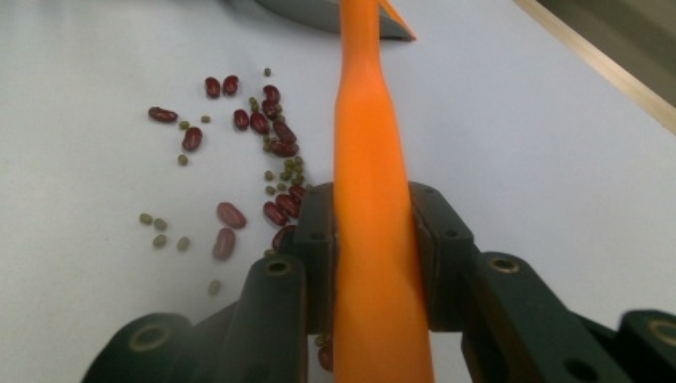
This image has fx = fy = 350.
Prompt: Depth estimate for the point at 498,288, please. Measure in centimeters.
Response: 6.1 cm

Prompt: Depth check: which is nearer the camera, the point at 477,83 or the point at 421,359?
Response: the point at 421,359

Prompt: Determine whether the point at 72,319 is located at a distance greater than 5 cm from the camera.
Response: yes

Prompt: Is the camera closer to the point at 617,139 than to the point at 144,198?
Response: no

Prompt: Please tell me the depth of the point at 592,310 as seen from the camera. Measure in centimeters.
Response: 16.7 cm

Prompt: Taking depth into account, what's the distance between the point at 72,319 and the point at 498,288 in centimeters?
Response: 14.2 cm

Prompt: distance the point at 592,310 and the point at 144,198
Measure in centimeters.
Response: 21.9 cm

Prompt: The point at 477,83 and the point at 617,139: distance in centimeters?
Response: 11.3 cm

